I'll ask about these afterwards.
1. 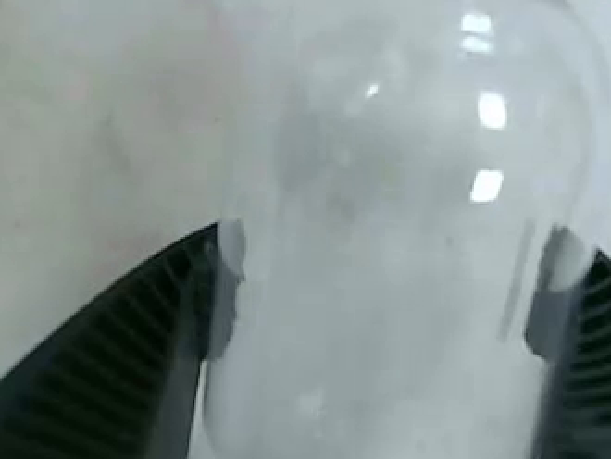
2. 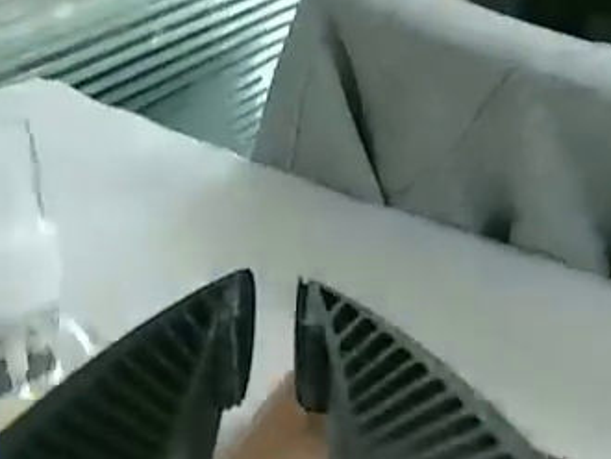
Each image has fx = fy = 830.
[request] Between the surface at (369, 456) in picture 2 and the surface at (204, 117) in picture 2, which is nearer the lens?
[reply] The surface at (369, 456) in picture 2
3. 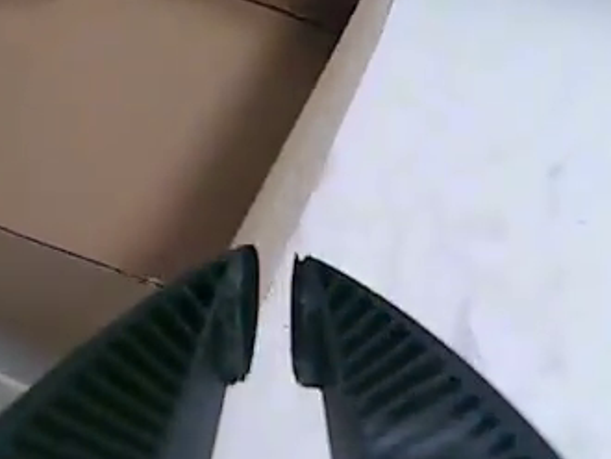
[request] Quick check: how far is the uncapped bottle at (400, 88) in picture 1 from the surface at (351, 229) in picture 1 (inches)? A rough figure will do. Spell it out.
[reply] One inch
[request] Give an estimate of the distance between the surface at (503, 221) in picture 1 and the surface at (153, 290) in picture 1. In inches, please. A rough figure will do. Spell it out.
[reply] Two inches
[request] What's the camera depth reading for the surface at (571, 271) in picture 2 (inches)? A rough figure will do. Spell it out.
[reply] Twenty-three inches
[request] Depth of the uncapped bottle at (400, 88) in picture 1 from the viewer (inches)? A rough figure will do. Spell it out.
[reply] Five inches
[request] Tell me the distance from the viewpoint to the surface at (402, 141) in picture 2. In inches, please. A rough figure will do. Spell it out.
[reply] Twenty-four inches
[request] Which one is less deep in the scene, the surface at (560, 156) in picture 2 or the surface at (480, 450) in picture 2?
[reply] The surface at (480, 450) in picture 2
